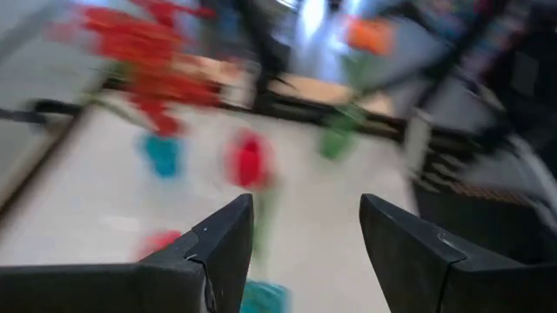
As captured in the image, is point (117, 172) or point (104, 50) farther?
point (117, 172)

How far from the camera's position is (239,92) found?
70.4 cm

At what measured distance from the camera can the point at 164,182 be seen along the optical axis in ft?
1.771

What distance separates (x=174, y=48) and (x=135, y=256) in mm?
328

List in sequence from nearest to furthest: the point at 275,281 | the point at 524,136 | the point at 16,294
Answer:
the point at 16,294, the point at 275,281, the point at 524,136

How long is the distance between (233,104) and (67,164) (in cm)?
35.5

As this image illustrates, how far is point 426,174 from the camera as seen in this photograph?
28.91 inches

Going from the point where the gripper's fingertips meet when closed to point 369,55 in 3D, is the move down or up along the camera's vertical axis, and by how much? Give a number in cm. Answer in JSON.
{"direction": "up", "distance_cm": 17.6}

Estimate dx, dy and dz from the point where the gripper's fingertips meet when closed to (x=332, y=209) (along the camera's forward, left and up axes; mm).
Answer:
(459, -93, -82)

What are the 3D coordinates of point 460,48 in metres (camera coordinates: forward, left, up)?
(0.515, -0.331, 0.205)

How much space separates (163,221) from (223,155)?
181mm

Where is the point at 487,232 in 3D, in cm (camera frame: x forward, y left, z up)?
(60.6, -44.8, -16.0)

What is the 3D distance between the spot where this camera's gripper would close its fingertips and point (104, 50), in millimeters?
311

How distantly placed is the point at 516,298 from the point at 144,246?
0.509m

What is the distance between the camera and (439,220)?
23.67 inches

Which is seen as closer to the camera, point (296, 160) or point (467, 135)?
point (296, 160)

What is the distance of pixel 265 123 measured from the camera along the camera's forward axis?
0.681 metres

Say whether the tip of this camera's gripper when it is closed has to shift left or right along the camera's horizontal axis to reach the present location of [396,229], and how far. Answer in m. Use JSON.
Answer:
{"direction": "right", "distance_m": 0.022}

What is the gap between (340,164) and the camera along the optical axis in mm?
644

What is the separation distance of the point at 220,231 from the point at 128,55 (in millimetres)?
310

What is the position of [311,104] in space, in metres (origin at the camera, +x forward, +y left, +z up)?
(0.719, -0.075, 0.139)

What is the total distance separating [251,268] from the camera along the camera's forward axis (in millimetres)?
470

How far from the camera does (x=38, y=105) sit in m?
0.553

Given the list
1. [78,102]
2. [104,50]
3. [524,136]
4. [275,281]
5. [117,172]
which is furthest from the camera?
[524,136]

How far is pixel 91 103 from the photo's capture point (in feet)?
2.034

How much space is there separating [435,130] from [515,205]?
253 mm

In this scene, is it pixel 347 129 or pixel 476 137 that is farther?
pixel 476 137
